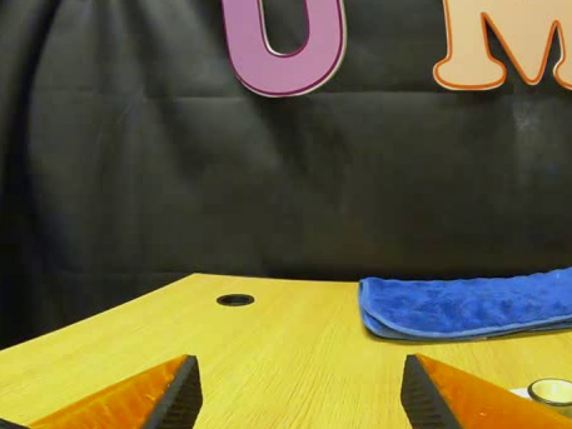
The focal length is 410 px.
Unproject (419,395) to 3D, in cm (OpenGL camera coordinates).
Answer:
(4.4, -6.9, -11.6)

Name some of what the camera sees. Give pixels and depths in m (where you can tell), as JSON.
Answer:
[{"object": "wooden table", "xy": [303, 359], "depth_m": 0.366}, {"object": "folded blue towel", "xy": [497, 303], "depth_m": 0.425}, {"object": "teacup lid", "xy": [560, 392]}]

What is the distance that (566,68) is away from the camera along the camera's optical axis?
0.484 m

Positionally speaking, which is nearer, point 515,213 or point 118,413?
point 118,413

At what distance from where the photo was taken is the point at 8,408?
0.714 ft

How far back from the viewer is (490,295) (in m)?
0.453

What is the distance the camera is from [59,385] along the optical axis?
0.274 m

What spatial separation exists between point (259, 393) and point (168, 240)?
19.03 inches

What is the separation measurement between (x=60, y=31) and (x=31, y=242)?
50.0 cm

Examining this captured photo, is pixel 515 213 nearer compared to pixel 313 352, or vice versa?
pixel 313 352

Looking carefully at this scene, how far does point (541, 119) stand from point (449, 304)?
1.182ft

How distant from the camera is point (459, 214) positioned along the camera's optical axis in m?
0.585

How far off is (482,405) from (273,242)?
594mm

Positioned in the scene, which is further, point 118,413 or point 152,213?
point 152,213

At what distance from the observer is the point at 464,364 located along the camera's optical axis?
32.3 cm

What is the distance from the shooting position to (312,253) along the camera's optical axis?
668 mm

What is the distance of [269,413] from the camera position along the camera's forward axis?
26.5 centimetres

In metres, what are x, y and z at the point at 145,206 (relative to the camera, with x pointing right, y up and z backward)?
(-0.265, 0.014, -0.724)
